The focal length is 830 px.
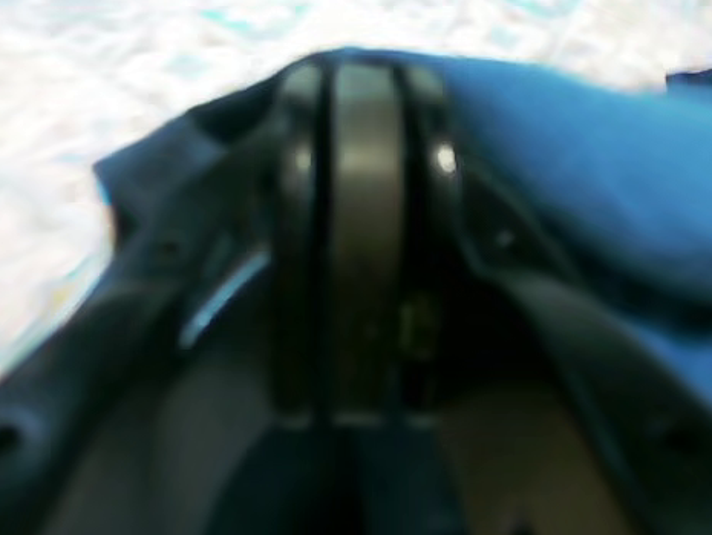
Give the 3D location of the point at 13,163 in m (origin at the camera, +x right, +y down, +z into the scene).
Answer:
(-0.199, -0.061, 0.479)

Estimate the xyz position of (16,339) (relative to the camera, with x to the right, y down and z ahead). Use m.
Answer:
(-0.171, 0.035, 0.425)

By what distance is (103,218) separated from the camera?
1.548 feet

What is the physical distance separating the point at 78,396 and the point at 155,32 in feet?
1.731

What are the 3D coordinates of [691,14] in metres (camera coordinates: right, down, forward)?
(0.296, -0.224, 0.713)

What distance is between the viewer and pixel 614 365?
0.072 metres

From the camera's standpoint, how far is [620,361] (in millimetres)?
73

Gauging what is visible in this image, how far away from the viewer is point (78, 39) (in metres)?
0.539

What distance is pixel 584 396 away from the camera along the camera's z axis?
0.069m

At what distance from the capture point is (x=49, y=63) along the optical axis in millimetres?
523

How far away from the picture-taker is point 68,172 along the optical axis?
48.3 centimetres

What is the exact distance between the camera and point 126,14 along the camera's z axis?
1.834 feet

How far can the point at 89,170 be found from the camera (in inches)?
19.12

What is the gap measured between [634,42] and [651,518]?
0.680 metres
